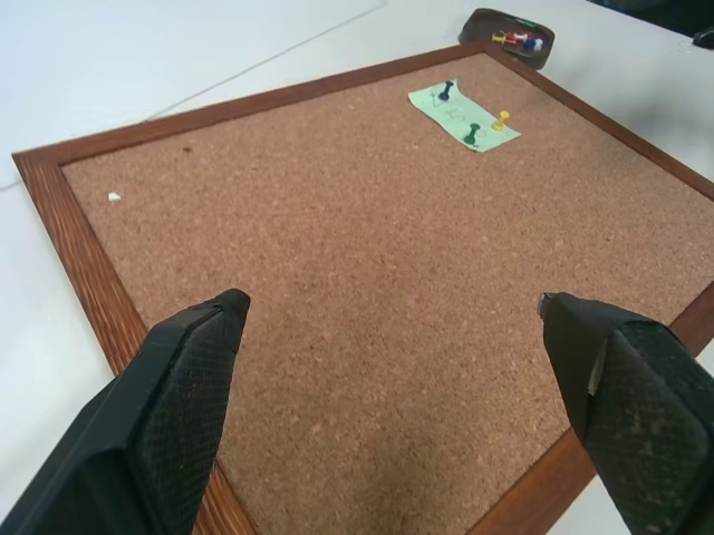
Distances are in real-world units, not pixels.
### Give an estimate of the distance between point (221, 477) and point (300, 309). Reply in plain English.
It's about 77 millimetres.

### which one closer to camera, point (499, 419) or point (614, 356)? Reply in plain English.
Point (614, 356) sits closer.

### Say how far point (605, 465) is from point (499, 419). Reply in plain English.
Roughly 115 millimetres in a straight line.

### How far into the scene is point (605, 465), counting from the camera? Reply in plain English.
The depth is 77 millimetres.

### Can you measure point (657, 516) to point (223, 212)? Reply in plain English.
Approximately 215 millimetres.

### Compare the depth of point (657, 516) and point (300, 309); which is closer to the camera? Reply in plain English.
Point (657, 516) is nearer.

